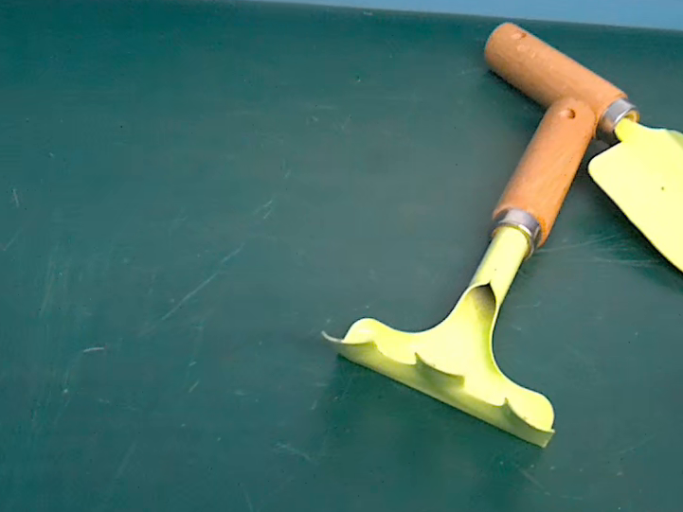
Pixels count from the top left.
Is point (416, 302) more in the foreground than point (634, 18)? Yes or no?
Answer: yes
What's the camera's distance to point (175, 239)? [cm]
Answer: The camera depth at point (175, 239) is 23.9 cm.
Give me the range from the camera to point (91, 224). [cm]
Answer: In camera coordinates, point (91, 224) has a depth of 24.3 cm.
